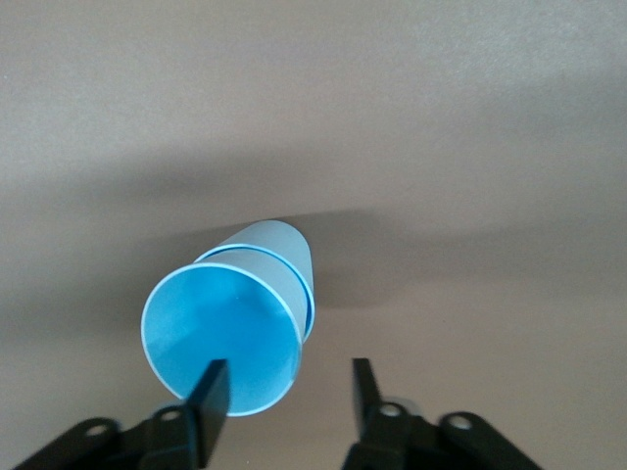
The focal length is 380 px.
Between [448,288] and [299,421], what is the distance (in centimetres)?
17.5

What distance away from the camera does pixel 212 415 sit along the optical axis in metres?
0.132

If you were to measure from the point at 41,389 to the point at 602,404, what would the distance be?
48.0cm

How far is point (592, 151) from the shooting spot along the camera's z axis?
245 millimetres

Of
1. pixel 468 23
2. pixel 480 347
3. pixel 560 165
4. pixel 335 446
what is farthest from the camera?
pixel 335 446

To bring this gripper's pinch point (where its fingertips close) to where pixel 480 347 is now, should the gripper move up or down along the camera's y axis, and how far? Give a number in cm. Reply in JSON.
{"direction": "down", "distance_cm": 2.7}

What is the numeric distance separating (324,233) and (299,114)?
0.086m

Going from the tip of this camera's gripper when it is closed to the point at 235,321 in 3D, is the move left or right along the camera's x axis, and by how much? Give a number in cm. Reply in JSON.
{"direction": "left", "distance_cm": 4.0}

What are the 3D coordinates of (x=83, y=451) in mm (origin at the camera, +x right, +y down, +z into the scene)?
(-60, 55, 96)

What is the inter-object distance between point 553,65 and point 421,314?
0.188 m

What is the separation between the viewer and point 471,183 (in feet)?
0.849

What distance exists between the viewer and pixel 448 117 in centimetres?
24.7

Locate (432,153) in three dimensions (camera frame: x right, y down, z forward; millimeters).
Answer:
(78, -56, 255)

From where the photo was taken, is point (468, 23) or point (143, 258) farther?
point (143, 258)

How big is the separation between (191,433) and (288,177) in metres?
0.189

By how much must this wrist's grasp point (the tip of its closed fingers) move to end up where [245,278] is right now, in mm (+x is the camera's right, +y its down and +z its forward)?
(-38, -31, 97)

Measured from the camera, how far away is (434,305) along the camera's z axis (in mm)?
289

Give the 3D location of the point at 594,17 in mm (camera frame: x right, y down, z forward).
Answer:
(164, -130, 222)

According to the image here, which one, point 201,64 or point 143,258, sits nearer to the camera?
point 201,64

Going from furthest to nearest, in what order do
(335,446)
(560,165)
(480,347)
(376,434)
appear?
1. (335,446)
2. (480,347)
3. (560,165)
4. (376,434)

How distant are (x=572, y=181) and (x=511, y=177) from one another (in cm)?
4.0

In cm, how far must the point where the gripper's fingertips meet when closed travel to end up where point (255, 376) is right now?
3.6

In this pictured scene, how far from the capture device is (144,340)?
0.168 metres

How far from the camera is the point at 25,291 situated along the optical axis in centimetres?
31.2

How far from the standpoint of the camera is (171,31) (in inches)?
9.66

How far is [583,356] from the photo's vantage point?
28.9 cm
